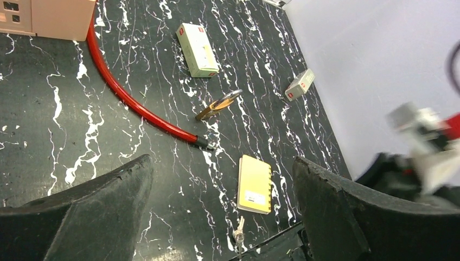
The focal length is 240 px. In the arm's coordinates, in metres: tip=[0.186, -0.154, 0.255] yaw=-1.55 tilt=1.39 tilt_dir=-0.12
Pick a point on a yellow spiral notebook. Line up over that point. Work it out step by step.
Yellow spiral notebook: at (254, 179)
Going straight down, the gripper lands at: (118, 209)
Offset right in the picture ~ 0.250 m
Offset up in the picture ~ 0.080 m
Picture right, in the arm's axes = (cos(yaw), sin(yaw)) = (cos(-1.55), sin(-1.55)) = (0.021, -1.000)
Picture up, in the arm's axes = (-sin(yaw), cos(yaw)) = (1.000, 0.021)
Move = offset right * picture right + offset up * picture up = 0.250 * (0.021, -1.000) + 0.080 * (1.000, 0.021) = (0.085, -0.248) m
Goal = tip + move = (0.186, -0.154) + (0.085, -0.248) = (0.271, -0.402) m
Distance to move = sqrt(0.085**2 + (-0.248)**2) = 0.262 m
Lined up before the move (within 0.02 m)? 0.262 >= 0.02, so no
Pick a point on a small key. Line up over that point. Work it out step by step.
Small key: at (238, 235)
Going straight down, the gripper lands at: (118, 209)
Offset right in the picture ~ 0.214 m
Offset up in the picture ~ -0.025 m
Picture right, in the arm's axes = (cos(yaw), sin(yaw)) = (cos(-1.55), sin(-1.55)) = (0.021, -1.000)
Picture up, in the arm's axes = (-sin(yaw), cos(yaw)) = (1.000, 0.021)
Move = offset right * picture right + offset up * picture up = 0.214 * (0.021, -1.000) + (-0.025) * (1.000, 0.021) = (-0.021, -0.215) m
Goal = tip + move = (0.186, -0.154) + (-0.021, -0.215) = (0.165, -0.369) m
Distance to move = sqrt((-0.021)**2 + (-0.215)**2) = 0.216 m
Lined up before the move (within 0.02 m)? 0.216 >= 0.02, so no
